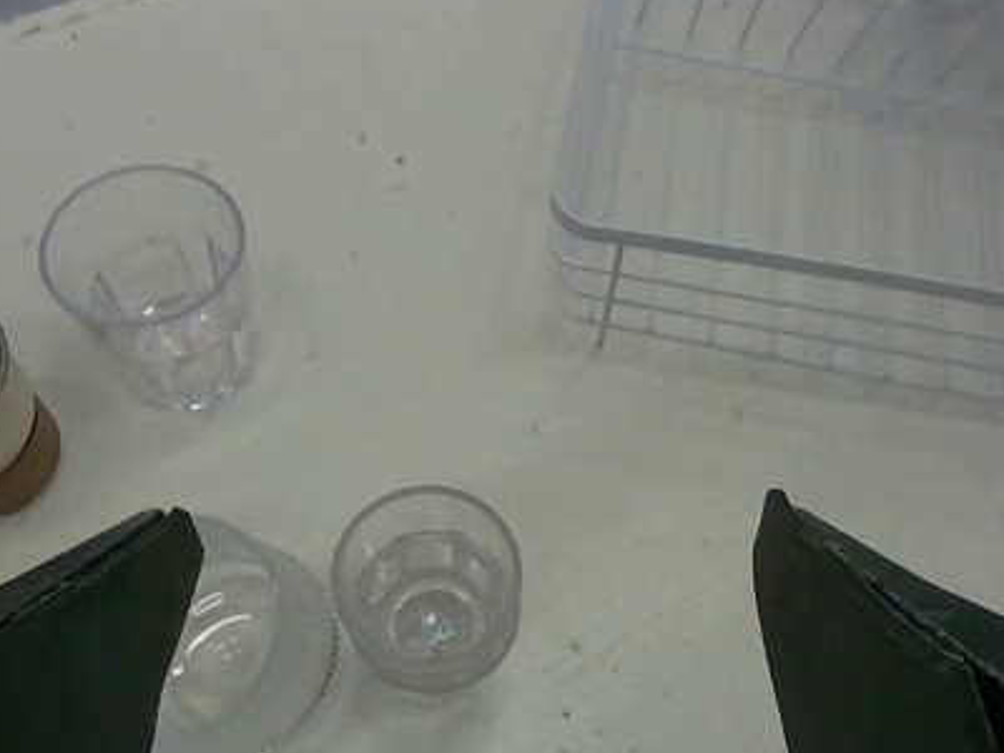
The small tumbler located at (141, 249) lies at a distance from the rack located at (844, 161) of about three hundred eighty-eight millimetres.
From where the picture was taken, the small tumbler located at (141, 249) is about four hundred forty-eight millimetres away.
The span of the small tumbler located at (141, 249) from edge to edge is one hundred six millimetres.
The photo places the rack at a depth of five hundred sixty-six millimetres.
